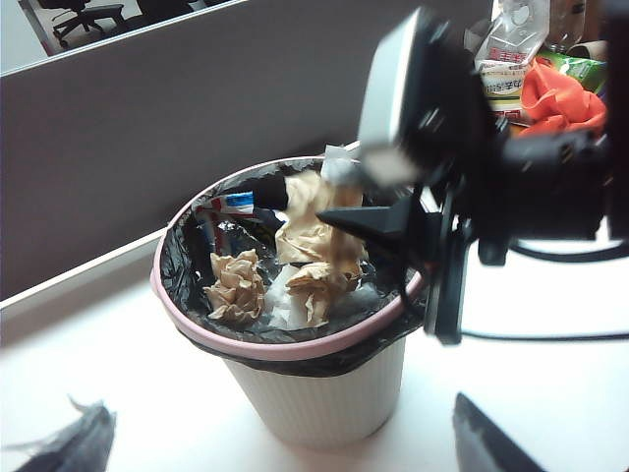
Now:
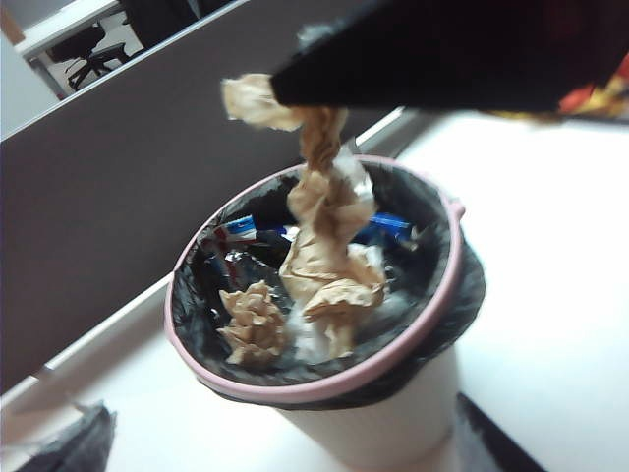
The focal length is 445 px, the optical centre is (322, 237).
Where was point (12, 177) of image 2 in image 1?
[7, 111]
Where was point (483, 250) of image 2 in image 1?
hidden
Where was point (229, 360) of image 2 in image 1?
[211, 315]
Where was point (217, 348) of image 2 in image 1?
[200, 304]
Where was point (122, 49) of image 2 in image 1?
[119, 11]
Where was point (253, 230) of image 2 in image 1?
[250, 205]
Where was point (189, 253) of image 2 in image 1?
[182, 216]
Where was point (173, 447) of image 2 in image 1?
[116, 404]
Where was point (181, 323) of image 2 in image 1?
[169, 276]
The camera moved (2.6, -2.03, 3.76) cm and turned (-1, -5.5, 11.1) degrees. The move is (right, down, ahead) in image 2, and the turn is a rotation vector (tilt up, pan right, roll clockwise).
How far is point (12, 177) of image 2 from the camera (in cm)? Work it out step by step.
In image 1: (7, 111)
Lens distortion: small
Corrected for the turn = (7, 111) rotated by (1, 5.5, -11.1) degrees = (48, 166)
Parallax in x = 48 - 12 = 36 px
Pixels from centre = 48 - 322 = -274 px
Depth = (focal length * move right - pixels from centre * move ahead) / parallax = (445 * 2.6 - (-274) * 3.76) / 36 = (1157 - (-1030.24)) / 36 = 2187.24 / 36 = 60.8 cm
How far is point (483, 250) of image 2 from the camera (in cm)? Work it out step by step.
In image 1: hidden, so can't triangulate
Estimated depth ~ 64.1 cm
